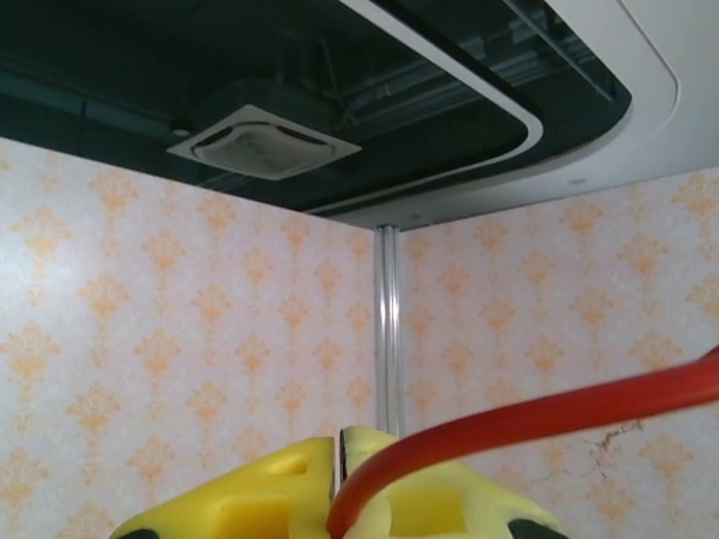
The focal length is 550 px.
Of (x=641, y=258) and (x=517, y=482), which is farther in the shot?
(x=517, y=482)

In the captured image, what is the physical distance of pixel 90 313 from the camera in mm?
601

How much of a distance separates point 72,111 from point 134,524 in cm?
357.4

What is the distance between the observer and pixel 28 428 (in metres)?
0.544

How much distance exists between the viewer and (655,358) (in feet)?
2.283

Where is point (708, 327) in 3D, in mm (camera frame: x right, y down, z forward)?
(411, 68, 661)

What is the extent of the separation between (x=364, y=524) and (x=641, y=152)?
357.5 centimetres

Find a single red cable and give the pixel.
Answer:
[573,402]

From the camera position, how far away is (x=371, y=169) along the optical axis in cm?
396.8

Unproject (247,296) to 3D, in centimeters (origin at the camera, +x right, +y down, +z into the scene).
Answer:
(-15.5, 3.8, 76.4)

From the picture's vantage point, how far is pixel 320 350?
33.64 inches

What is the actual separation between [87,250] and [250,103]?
102.45 inches

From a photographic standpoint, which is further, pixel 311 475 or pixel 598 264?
pixel 598 264

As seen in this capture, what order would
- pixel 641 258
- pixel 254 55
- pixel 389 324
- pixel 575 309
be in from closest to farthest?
pixel 641 258 < pixel 575 309 < pixel 389 324 < pixel 254 55

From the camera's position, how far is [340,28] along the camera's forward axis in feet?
9.171

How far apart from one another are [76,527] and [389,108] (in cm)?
313.7

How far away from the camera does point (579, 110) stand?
3.156 m

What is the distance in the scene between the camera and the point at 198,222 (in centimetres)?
71.6
